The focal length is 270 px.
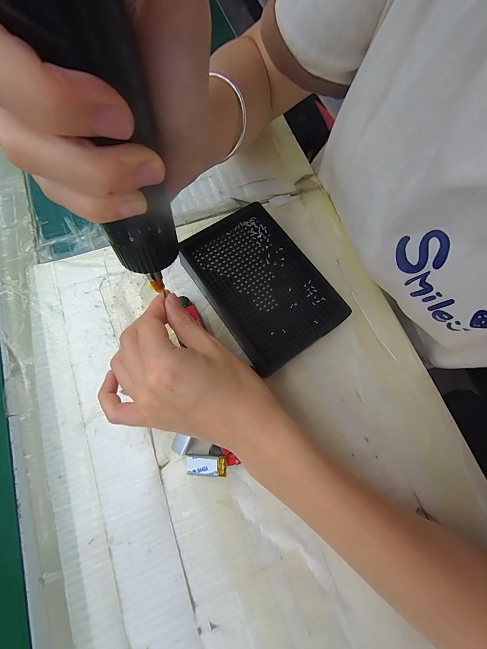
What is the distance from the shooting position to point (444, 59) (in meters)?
0.15

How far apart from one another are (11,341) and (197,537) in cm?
21.9

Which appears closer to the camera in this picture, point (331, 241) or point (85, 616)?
point (85, 616)

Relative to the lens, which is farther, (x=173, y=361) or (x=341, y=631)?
(x=341, y=631)

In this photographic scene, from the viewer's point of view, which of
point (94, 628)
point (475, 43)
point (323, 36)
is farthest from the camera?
point (323, 36)

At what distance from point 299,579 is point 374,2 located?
0.39m

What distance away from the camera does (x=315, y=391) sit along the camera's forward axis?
0.23 m

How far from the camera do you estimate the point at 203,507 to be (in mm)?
197

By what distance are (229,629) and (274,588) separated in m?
0.04

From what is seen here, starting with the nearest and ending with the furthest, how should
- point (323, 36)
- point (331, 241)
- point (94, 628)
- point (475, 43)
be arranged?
point (475, 43) → point (94, 628) → point (323, 36) → point (331, 241)

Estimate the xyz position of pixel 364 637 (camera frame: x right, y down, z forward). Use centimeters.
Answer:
(8.3, 21.5, 18.3)

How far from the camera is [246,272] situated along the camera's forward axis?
0.24 metres

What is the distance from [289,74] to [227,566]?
0.40 meters

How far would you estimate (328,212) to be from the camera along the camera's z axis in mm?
286

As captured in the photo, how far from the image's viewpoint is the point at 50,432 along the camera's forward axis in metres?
0.21

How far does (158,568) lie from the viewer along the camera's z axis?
18.5 cm

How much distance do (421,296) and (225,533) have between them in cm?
22.3

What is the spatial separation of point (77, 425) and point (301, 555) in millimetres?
195

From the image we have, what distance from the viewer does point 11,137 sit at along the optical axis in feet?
0.26

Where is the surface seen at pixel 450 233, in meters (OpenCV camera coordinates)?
(0.135, -0.059, 0.173)

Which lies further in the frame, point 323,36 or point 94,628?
point 323,36

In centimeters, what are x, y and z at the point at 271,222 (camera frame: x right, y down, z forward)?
(2.7, -9.9, 25.8)

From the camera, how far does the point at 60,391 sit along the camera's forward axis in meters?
0.22
